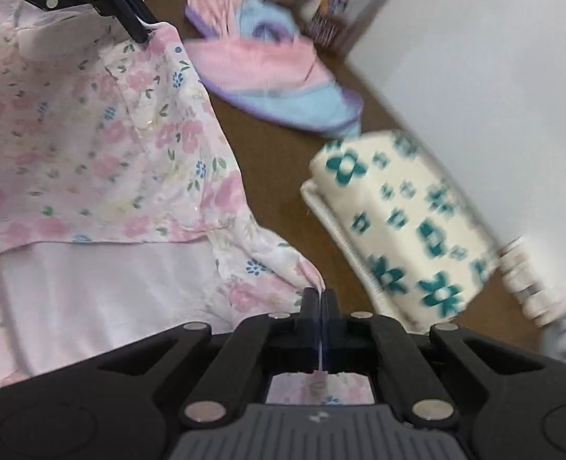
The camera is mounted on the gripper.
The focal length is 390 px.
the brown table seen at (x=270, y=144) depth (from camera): 33 cm
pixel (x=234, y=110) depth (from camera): 34 cm
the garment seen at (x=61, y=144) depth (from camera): 23 cm
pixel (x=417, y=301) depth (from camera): 26 cm
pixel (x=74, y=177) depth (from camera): 22 cm
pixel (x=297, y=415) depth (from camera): 6 cm
